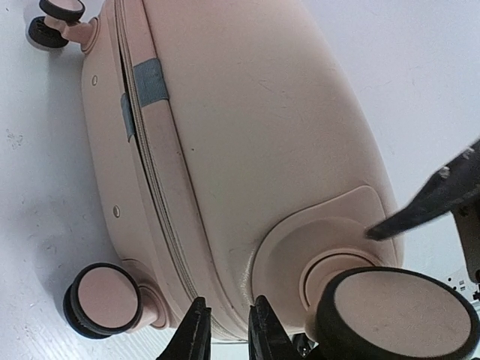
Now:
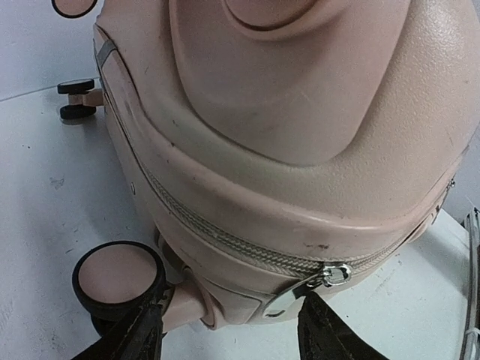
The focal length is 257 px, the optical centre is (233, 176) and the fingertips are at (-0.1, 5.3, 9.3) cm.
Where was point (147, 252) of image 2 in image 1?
[127, 279]
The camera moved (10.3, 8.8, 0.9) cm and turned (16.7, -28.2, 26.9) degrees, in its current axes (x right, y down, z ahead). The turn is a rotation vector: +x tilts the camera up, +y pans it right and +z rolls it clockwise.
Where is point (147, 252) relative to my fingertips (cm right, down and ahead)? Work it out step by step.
In image 1: (127, 279)
Lens distortion: large, but it has little effect on this depth
Without the rotation = (127, 279) rotated by (-16.7, 28.2, -26.9) degrees = (335, 388)
Shift in x = 335 − 147 = 188 px
Pixels from centre = 335 − 233 = 102 px
Depth = (focal length × move right − pixels from centre × move ahead) / shift = (257 × 10.3 − 102 × 0.9) / 188 = (2647.1 − 91.8) / 188 = 2555.3 / 188 = 13.6 cm
Right of the camera ≈ -4.9 cm
Down from the camera ≈ 4.3 cm
Offset = (right, down, depth) − fingertips = (-4.9, 4.3, 13.6) − (-0.1, 5.3, 9.3) = (-4.8, -1.0, 4.3) cm
Between the fingers? no
